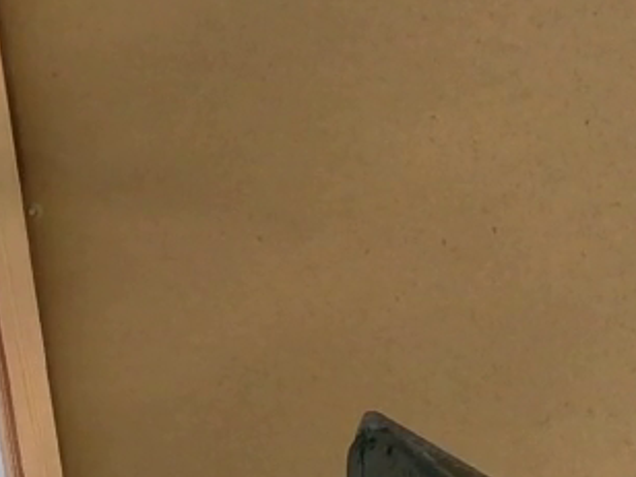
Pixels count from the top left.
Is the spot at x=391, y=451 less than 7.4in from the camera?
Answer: Yes.
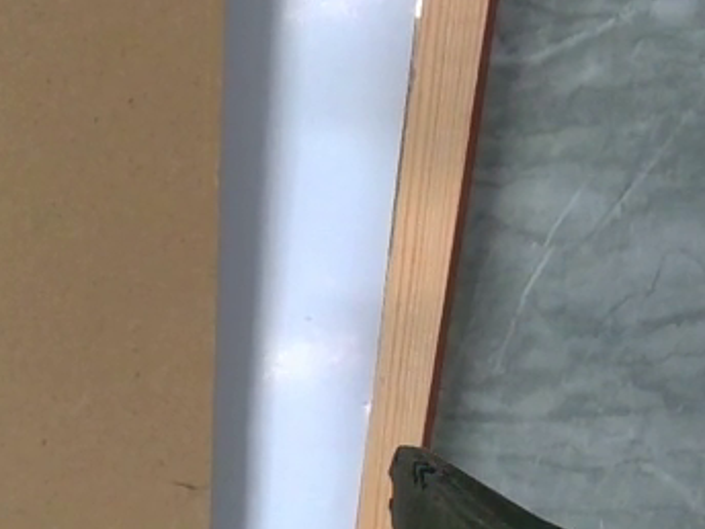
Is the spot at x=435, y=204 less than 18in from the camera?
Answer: Yes.
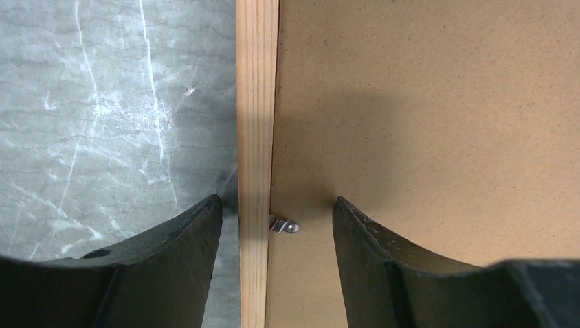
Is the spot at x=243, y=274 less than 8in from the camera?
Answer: Yes.
